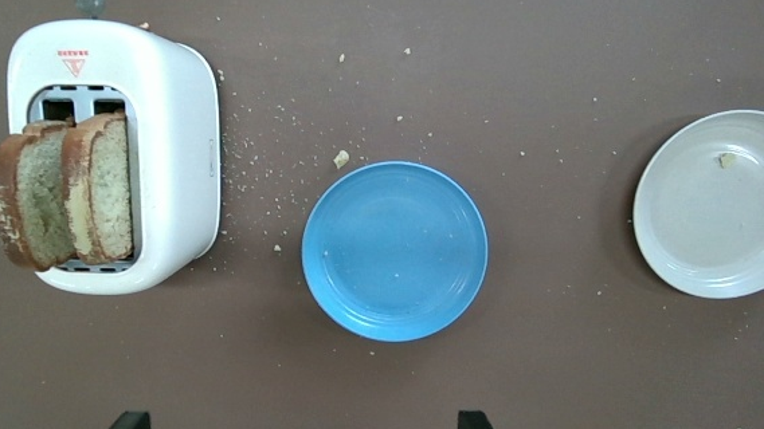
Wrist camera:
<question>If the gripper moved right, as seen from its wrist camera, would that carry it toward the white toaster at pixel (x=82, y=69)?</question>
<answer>No</answer>
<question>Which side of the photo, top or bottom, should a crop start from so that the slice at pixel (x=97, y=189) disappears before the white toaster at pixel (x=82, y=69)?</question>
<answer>Bottom</answer>
